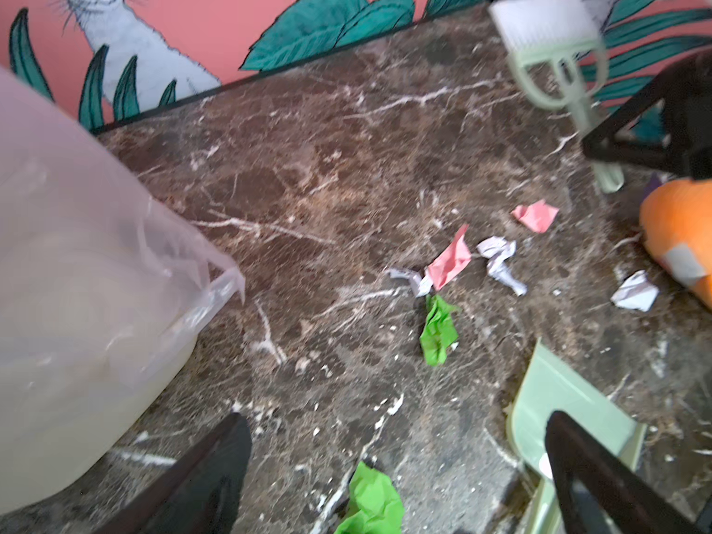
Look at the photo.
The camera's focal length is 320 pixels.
A card covers exactly one half of the image, right or left. Which half must it be if the pale-green plastic dustpan seen at (554, 388) is showing? Left.
To tow the pale-green plastic dustpan seen at (554, 388) further from the centre of the photo, which side of it should the rope be tied to, left or right? Right.
In a top-to-bottom list of what's in the photo, would the pale-green plastic dustpan seen at (554, 388) be placed after the green scrap seen at (373, 520)? No.
